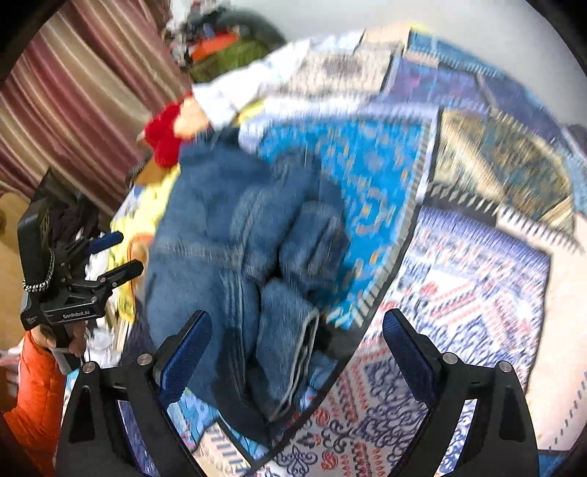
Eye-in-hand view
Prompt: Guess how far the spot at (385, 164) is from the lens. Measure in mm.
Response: 227 millimetres.

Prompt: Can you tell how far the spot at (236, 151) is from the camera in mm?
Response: 220 millimetres.

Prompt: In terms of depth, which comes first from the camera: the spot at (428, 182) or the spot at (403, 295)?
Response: The spot at (403, 295).

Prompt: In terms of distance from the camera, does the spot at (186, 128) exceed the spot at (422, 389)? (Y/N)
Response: Y.

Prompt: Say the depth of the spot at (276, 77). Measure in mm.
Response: 471 millimetres.

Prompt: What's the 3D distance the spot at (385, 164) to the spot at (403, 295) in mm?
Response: 147 millimetres.

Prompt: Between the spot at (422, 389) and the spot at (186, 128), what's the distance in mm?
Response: 607 millimetres.

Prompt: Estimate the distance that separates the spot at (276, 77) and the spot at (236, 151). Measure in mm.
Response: 428 millimetres.

